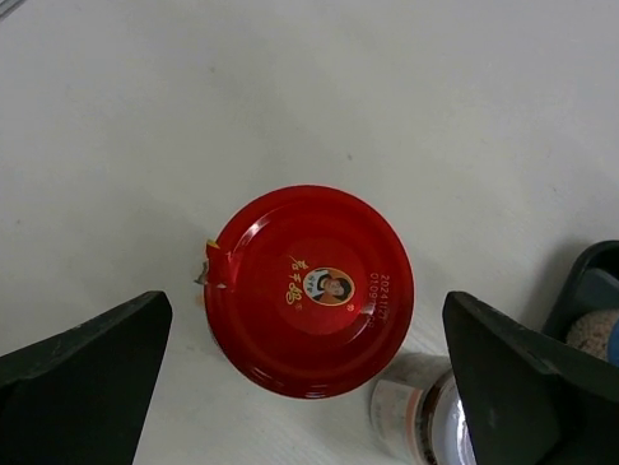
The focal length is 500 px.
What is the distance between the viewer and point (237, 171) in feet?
0.964

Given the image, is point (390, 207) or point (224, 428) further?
point (390, 207)

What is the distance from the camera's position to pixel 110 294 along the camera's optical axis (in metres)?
0.265

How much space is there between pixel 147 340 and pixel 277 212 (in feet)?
0.175

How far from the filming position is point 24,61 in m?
0.283

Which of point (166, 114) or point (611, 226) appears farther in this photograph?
point (611, 226)

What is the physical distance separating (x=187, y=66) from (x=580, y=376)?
0.279 meters

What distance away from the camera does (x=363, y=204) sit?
0.160 metres

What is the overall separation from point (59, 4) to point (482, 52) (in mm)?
272

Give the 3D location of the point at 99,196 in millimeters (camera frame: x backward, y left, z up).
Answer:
(-275, 115, 19)

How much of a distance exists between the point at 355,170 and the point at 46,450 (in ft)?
0.813

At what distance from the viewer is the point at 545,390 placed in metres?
0.079

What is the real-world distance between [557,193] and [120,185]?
11.07 inches

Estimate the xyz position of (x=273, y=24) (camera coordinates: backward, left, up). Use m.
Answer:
(-0.318, 0.023, 0.131)

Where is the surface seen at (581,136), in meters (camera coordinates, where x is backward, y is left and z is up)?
(-0.350, -0.194, 0.068)

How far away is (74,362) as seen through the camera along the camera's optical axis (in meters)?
0.096

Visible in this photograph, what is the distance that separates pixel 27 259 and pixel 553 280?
1.034 ft

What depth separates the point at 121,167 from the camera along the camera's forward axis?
281 mm

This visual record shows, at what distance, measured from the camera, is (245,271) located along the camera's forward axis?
151 millimetres

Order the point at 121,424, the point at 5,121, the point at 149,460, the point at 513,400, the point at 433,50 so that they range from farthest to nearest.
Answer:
the point at 433,50 > the point at 5,121 > the point at 149,460 > the point at 121,424 > the point at 513,400

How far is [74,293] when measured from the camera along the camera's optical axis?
0.860 feet

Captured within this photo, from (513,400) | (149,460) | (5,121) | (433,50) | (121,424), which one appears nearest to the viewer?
(513,400)

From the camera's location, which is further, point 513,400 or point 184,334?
point 184,334
